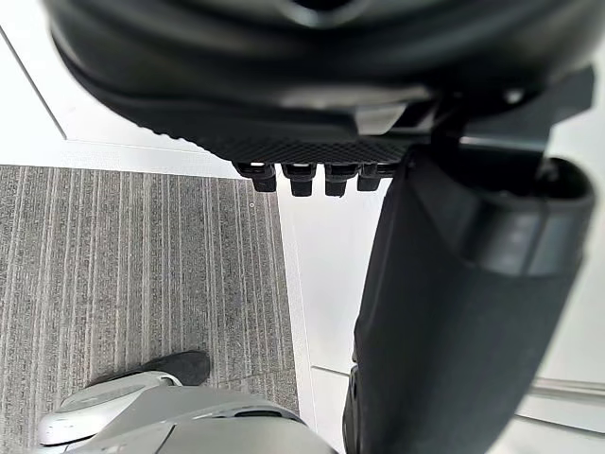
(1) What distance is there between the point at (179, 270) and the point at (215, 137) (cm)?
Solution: ~57.6 centimetres
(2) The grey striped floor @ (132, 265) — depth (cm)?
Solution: 55.0 centimetres from the camera.
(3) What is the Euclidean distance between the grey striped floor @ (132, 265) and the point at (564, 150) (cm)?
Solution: It's about 63.8 centimetres.
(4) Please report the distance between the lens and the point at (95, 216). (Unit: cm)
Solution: Depth: 54.9 centimetres.
